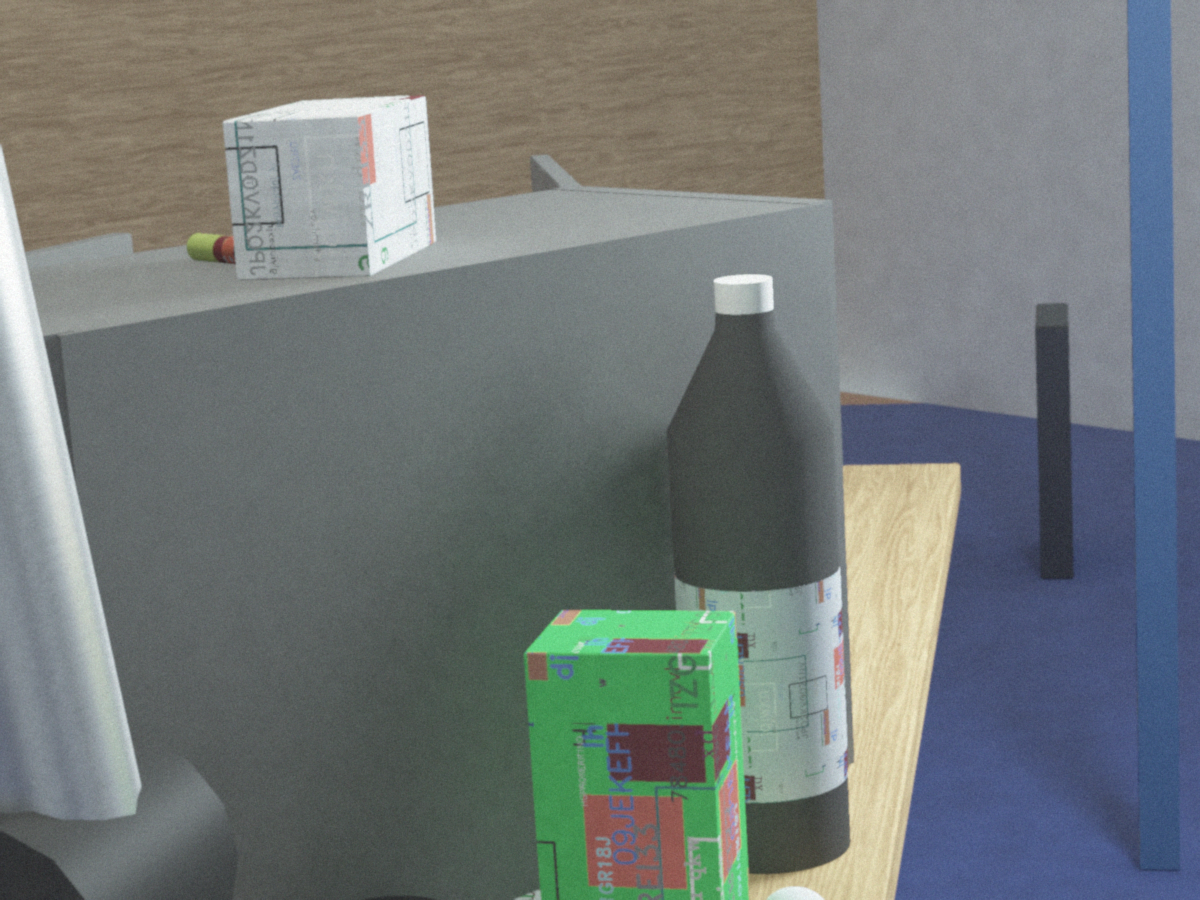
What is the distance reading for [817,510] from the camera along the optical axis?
1.26 metres

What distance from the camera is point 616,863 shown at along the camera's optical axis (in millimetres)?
1117

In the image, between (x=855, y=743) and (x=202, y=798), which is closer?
(x=202, y=798)

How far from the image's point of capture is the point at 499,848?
126.6 cm

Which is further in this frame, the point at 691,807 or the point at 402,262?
the point at 402,262

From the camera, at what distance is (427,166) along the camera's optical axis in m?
1.29

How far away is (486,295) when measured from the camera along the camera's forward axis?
1.22 metres

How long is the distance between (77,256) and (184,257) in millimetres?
117

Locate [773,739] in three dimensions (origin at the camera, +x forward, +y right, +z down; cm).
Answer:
(127.3, 9.1, 15.1)

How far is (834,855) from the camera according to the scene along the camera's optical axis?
1.30 meters

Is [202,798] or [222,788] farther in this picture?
[222,788]

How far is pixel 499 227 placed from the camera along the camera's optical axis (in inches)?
53.28

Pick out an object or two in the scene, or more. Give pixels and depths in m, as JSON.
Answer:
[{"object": "bottle", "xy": [767, 571], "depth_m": 1.255}]

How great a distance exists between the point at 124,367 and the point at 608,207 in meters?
0.41

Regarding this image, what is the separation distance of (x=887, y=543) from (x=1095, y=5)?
339.2cm

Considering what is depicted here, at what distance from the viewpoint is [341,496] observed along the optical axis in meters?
1.17

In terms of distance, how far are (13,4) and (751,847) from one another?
3.40m

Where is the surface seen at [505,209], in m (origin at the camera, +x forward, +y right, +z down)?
(1.440, -0.056, -0.142)
